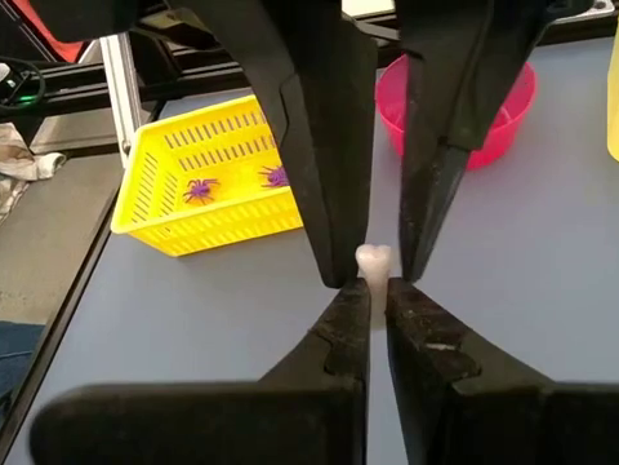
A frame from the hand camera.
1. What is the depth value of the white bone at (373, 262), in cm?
10.3
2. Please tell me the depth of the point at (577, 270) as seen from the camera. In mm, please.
247
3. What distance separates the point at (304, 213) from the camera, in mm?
104
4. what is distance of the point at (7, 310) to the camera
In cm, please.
140.4
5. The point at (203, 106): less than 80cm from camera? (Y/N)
Y
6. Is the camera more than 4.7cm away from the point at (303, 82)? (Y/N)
Y
